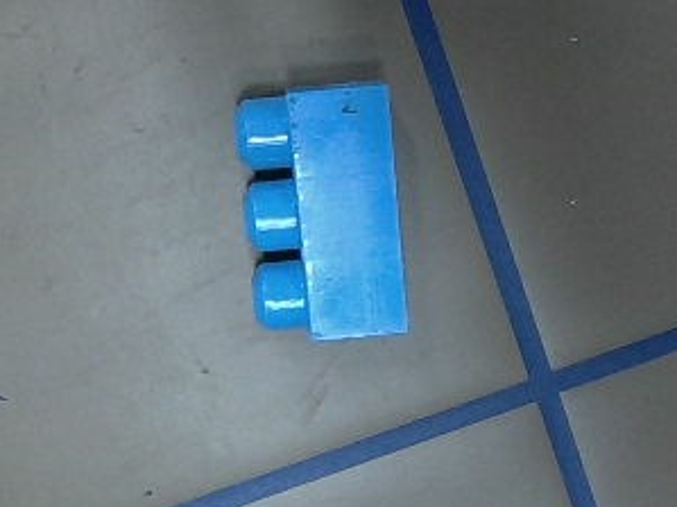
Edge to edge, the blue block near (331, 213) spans 6 cm.
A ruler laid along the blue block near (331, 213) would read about 9 cm.
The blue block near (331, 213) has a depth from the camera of 39 cm.
